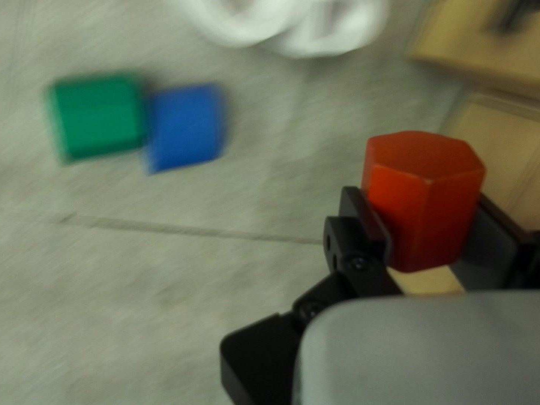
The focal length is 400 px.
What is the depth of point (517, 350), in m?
0.070
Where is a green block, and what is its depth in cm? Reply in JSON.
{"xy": [99, 117], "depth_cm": 18.9}
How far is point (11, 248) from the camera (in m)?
0.238
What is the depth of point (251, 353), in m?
0.097
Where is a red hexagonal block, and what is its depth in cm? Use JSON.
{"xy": [422, 198], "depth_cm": 13.1}
